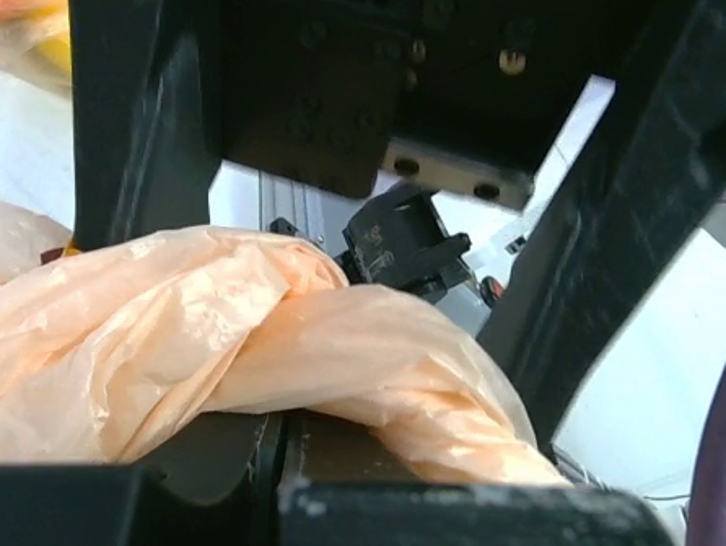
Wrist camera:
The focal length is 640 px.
Need depth of pixel (x=113, y=284) from the camera.
102 mm.
How much distance separates the camera from pixel (x=8, y=57)?
380 mm.
depth of pixel (x=614, y=449)
2848 mm.
Which of pixel (x=44, y=408) and pixel (x=337, y=70) is at the front, depth-wise?
Pixel (x=44, y=408).
Can you tell how far pixel (x=181, y=108) is from the camera?
115 mm.
